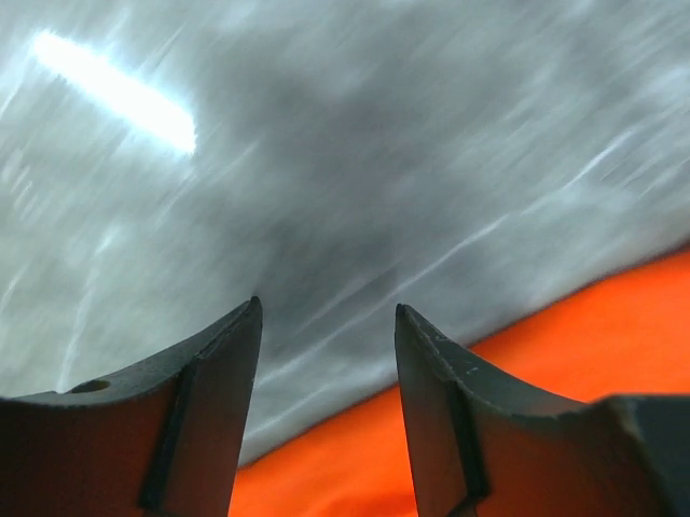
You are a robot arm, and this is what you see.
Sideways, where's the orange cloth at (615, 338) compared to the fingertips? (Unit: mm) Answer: 120 mm right or so.
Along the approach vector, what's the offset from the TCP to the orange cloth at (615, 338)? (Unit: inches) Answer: I'd say 0.3 in.
